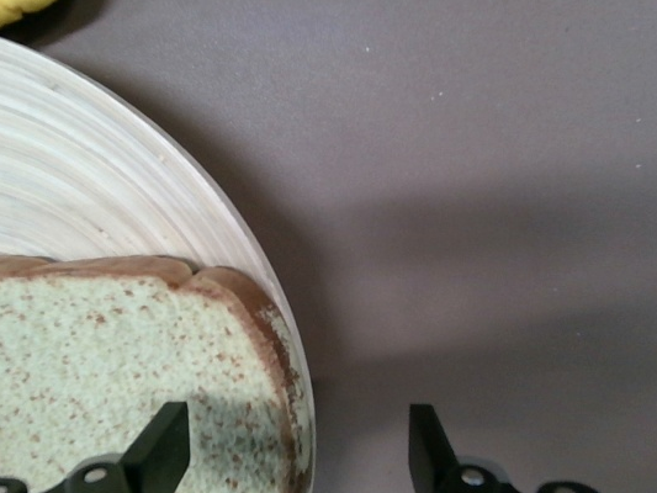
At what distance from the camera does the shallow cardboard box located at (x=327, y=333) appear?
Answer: This photo doesn't show any shallow cardboard box.
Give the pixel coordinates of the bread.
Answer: (x=97, y=382)
